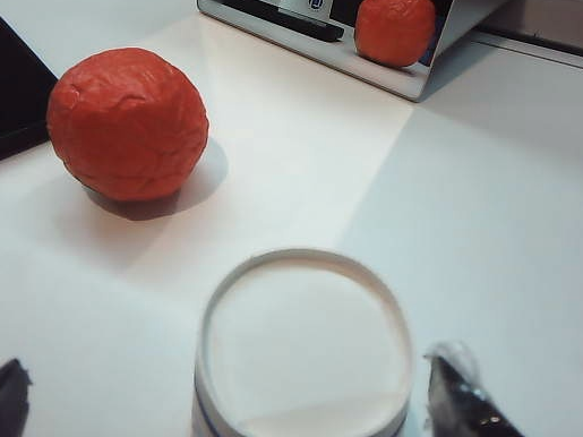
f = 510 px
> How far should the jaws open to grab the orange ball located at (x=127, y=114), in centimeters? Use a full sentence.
The width of the orange ball located at (x=127, y=114) is 7.1cm.
